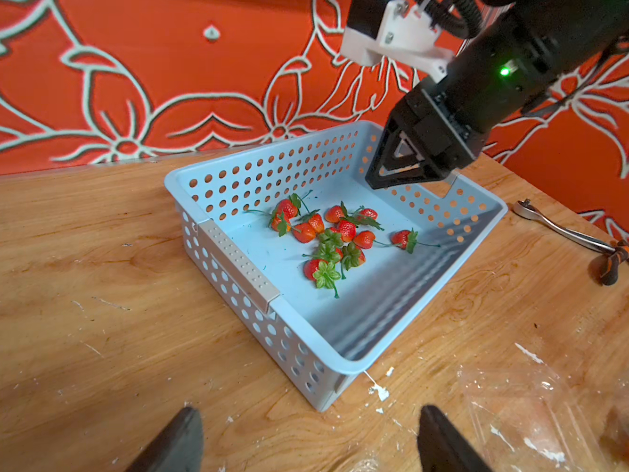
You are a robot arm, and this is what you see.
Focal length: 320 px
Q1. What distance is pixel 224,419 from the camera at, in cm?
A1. 21.7 cm

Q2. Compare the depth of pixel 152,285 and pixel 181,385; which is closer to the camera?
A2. Pixel 181,385

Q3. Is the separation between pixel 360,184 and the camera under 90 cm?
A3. Yes

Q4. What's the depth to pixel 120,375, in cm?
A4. 22.2 cm

